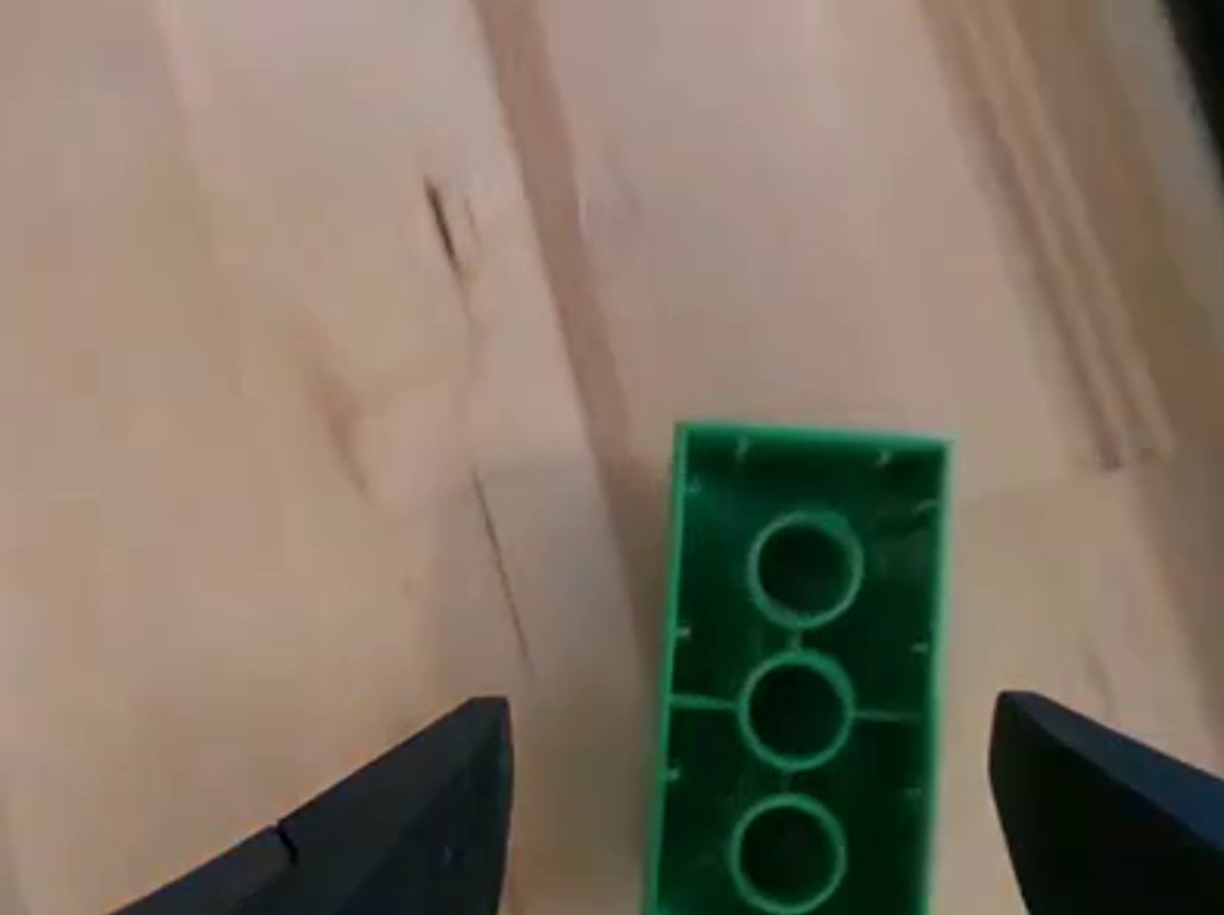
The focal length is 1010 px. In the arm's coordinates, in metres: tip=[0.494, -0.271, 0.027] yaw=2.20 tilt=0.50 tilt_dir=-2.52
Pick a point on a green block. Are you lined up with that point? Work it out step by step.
Green block: pixel (795, 751)
Going straight down, the gripper lands at: (758, 732)
Error right in the image ~ 0.005 m
Error up in the image ~ -0.002 m
Image right, in the arm's axes = (cos(yaw), sin(yaw)) = (cos(2.20), sin(2.20)) = (-0.589, 0.808)
Image up, in the arm's axes = (-sin(yaw), cos(yaw)) = (-0.808, -0.589)
Move = error right * image right + error up * image up = 0.005 * (-0.589, 0.808) + (-0.002) * (-0.808, -0.589) = (-0.001, 0.005) m
Goal = tip + move = (0.494, -0.271) + (-0.001, 0.005) = (0.493, -0.266) m
Length of the move = sqrt((-0.001)**2 + 0.005**2) = 0.005 m
Lined up (within 0.02 m)? 0.005 < 0.02, so yes
